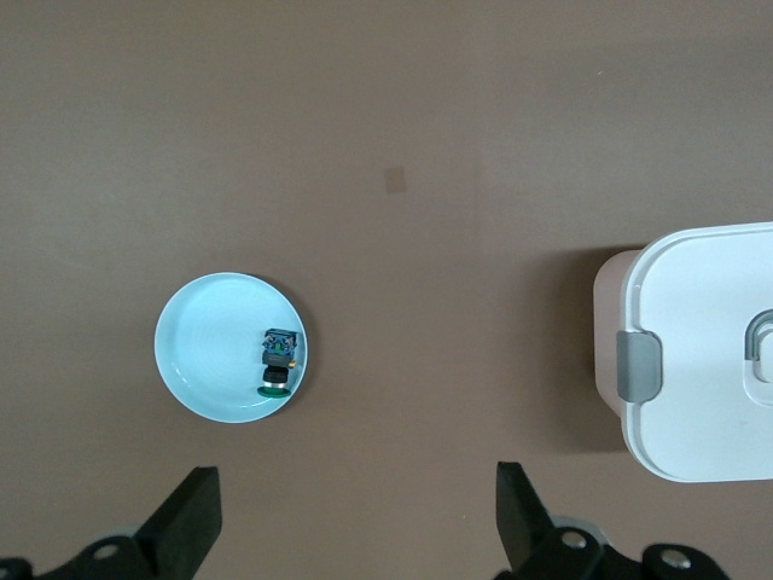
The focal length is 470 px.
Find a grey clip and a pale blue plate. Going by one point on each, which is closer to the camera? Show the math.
Grey clip: at (640, 366), depth ≈ 41.3 cm
Pale blue plate: at (207, 340), depth ≈ 57.6 cm
Compare the depths: 41.3 < 57.6
Answer: grey clip
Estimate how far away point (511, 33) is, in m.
0.529
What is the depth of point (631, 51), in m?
0.529
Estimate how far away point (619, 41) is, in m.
0.528
